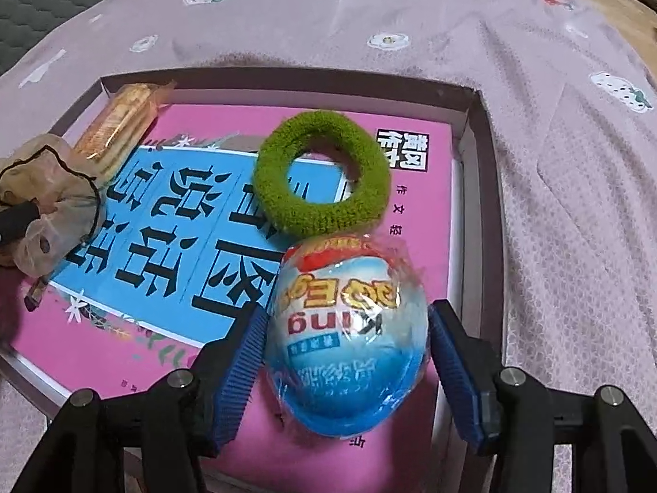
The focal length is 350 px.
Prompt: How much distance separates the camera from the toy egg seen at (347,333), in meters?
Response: Close to 0.09 meters.

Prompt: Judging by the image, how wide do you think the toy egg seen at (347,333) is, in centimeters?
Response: Roughly 5 centimeters.

